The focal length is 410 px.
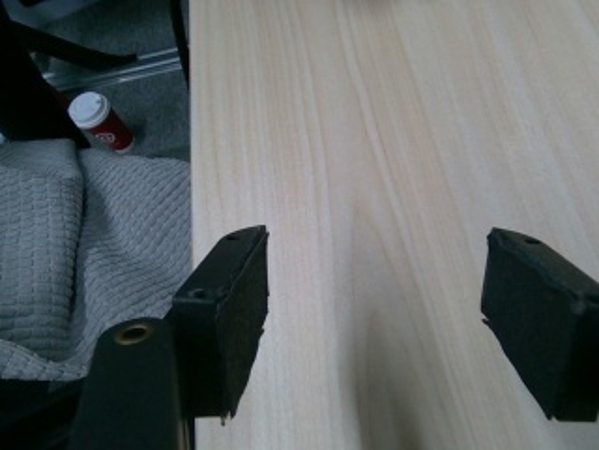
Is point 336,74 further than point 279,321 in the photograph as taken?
Yes

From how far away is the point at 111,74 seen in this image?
3.889ft

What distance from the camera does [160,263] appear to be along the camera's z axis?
0.904 feet

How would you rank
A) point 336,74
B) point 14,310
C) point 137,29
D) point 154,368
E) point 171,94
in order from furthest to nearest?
point 137,29 > point 171,94 > point 14,310 > point 336,74 > point 154,368

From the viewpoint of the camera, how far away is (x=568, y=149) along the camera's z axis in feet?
0.490

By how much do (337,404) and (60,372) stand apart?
154mm

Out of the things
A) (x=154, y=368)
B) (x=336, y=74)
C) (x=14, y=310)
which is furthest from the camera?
(x=14, y=310)

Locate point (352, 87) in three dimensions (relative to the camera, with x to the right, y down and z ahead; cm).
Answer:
(2.5, -6.3, 18.5)

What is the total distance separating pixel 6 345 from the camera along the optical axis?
20.1cm

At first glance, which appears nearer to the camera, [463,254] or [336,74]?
[463,254]

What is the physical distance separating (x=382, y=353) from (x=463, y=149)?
8.7 centimetres

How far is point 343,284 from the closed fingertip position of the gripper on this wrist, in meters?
0.042

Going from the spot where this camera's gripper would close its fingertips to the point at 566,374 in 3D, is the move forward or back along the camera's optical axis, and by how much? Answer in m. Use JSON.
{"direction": "back", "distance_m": 0.046}

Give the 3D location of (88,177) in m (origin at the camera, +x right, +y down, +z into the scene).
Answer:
(-0.153, -0.035, 0.312)

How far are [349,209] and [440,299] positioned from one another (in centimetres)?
4.9

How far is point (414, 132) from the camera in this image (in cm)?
16.8

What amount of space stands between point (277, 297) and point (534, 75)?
14.2 cm

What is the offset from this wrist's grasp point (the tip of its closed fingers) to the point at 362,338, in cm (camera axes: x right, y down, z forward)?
(0.3, 3.3, 3.0)

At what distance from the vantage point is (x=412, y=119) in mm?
171

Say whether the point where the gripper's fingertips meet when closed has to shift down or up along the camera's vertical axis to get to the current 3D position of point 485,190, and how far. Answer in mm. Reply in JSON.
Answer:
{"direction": "up", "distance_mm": 20}

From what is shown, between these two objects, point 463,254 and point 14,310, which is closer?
point 463,254

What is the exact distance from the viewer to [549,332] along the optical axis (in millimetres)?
69

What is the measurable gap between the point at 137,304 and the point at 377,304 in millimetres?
159

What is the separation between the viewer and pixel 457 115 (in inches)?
6.56

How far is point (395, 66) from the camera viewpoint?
7.26 inches

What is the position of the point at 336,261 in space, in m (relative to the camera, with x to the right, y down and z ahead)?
(0.014, 0.014, 0.155)
